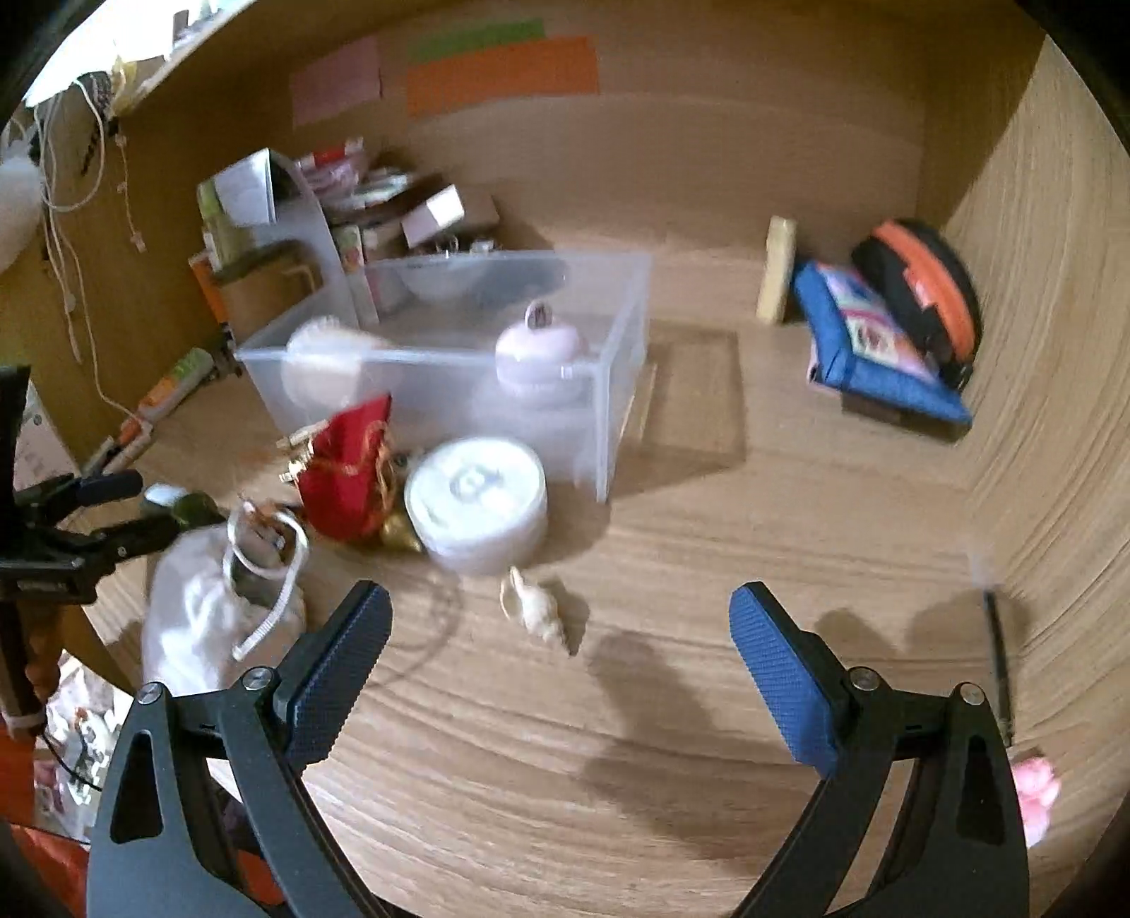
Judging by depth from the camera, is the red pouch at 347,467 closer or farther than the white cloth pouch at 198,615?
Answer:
Farther.
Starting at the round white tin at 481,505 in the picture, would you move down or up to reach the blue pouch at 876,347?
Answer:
Up.
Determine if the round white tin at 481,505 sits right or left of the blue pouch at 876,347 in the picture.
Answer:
Left.
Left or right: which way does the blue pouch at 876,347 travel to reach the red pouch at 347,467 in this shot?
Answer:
Left.
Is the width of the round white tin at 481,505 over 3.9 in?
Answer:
No.
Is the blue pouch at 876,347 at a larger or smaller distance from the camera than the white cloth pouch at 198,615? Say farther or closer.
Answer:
Farther.
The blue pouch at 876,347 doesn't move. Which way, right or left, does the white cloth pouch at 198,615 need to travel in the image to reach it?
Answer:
Right.
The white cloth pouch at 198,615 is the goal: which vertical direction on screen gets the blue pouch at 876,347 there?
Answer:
Down.
